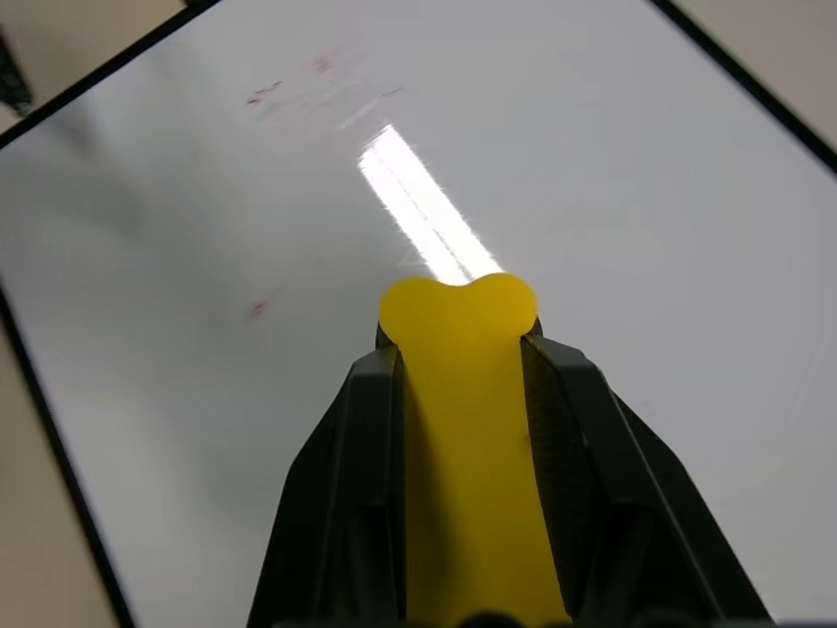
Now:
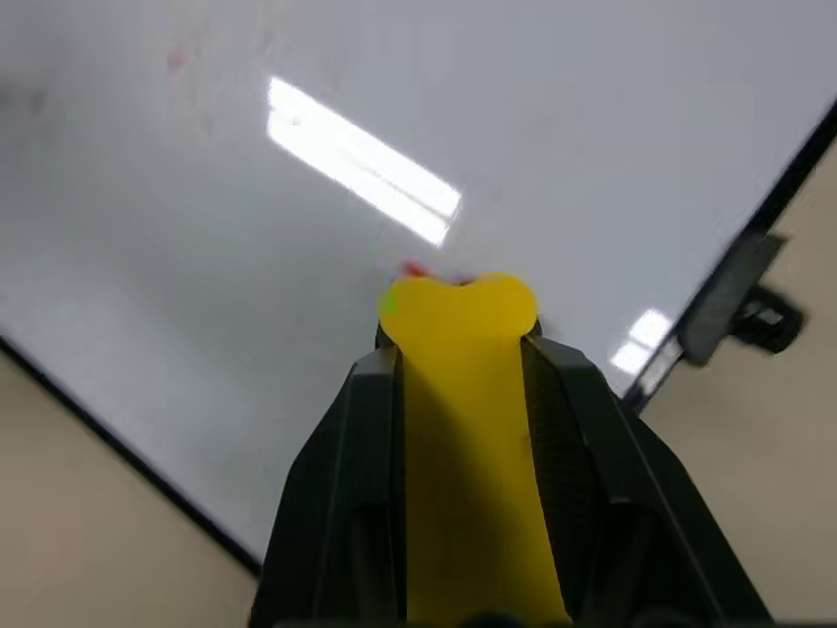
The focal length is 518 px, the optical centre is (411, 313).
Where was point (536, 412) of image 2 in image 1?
on the gripper
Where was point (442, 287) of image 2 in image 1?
moved
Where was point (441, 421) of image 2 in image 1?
moved
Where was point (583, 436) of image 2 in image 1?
on the gripper
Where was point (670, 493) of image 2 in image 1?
on the gripper
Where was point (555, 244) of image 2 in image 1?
out of view
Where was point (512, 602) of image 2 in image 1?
moved
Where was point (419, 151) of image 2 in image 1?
hidden
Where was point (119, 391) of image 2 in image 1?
out of view
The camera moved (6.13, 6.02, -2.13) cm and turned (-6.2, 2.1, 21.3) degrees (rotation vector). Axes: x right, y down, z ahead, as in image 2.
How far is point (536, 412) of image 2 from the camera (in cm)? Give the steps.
Match in image 1: it moves with the camera, so can't triangulate
Depth ~ 8.9 cm
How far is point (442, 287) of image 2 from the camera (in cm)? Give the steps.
Match in image 1: it moved, so can't triangulate
Depth ~ 10.1 cm
